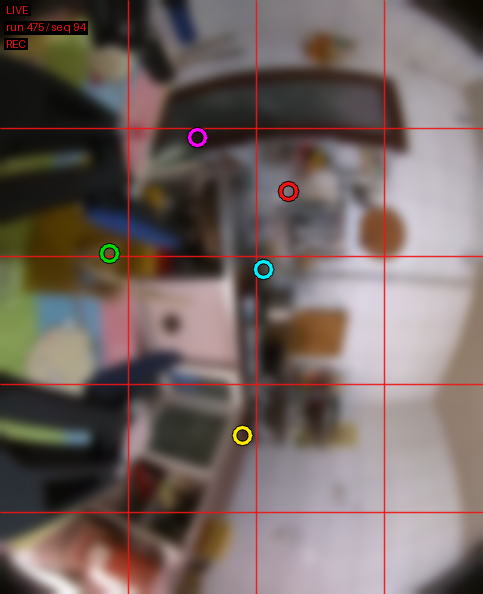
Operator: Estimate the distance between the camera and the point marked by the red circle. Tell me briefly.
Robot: About 4.4 feet.
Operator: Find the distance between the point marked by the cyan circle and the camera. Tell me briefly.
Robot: 4.9 feet from the camera.
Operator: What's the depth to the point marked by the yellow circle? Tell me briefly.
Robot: I'd say 4.7 feet.
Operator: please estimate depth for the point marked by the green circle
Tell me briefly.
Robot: That's 0.8 feet.
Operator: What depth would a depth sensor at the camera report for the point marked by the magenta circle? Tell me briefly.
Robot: About 4.4 feet from the camera.
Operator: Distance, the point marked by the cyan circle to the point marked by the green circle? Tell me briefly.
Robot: Approximately 4.2 feet.
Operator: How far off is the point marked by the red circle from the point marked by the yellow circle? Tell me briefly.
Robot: My estimate is 5.6 feet.
